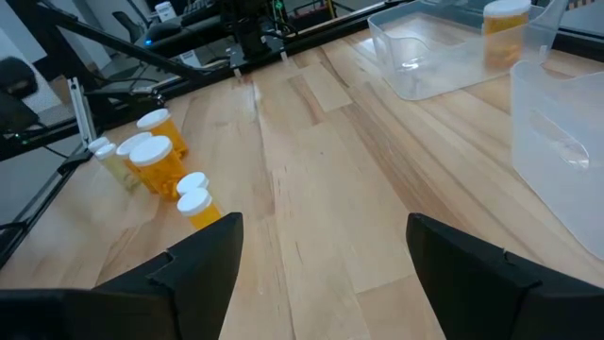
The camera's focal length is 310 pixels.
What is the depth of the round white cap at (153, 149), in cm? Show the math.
True span ~ 4.3 cm
Endpoints: (132, 161), (169, 140)
Span in the image = sqrt((169 - 132)**2 + (161 - 140)**2) = 43 px
Depth = focal length * true span / span in the image = 310 * 4.3 / 43 = 31.0 cm
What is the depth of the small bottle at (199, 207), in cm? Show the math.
True span ~ 2.4 cm
Endpoints: (185, 216), (212, 200)
Span in the image = sqrt((212 - 185)**2 + (216 - 200)**2) = 31 px
Depth = focal length * true span / span in the image = 310 * 2.4 / 31 = 24.0 cm
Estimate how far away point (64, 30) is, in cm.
58.5
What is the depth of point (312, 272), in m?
0.231
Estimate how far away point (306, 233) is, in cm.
26.4
